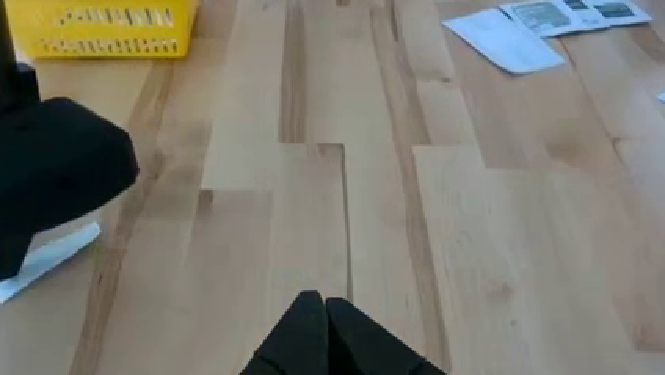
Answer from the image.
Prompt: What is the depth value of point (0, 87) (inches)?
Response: 7.7 in

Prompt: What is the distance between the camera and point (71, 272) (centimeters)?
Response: 25.1 cm

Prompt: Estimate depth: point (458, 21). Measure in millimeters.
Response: 454 mm

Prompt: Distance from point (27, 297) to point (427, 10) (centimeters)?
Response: 38.8 cm

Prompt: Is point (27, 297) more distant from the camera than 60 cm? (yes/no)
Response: No

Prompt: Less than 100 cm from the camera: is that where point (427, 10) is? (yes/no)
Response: Yes

